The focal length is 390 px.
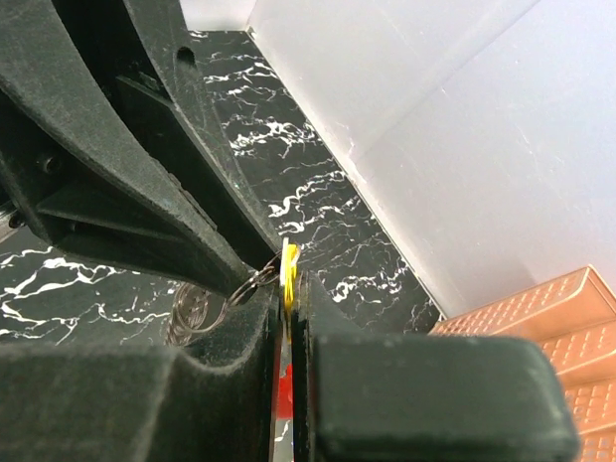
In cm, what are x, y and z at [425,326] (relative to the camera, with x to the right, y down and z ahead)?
(21.1, 17.1, 69.5)

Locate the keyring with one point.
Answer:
[246, 285]

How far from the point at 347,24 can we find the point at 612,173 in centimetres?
48.9

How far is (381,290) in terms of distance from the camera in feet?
2.233

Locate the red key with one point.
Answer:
[282,387]

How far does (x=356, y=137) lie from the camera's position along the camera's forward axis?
0.772 m

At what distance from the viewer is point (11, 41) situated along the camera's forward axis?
85 mm

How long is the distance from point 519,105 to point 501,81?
4.4 centimetres

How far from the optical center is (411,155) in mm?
707

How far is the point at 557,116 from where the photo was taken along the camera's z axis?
21.41 inches

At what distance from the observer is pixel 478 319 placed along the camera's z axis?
1.996 feet

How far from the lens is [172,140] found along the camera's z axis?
12.9 centimetres

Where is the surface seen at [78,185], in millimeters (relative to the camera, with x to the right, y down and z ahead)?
(-78, -16, 133)

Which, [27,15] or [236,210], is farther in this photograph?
[236,210]

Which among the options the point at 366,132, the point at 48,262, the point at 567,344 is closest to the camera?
the point at 48,262

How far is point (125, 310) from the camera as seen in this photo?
1.494 ft

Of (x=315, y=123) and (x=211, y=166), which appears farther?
(x=315, y=123)

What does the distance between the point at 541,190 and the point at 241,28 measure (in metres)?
0.667

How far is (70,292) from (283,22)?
2.129ft
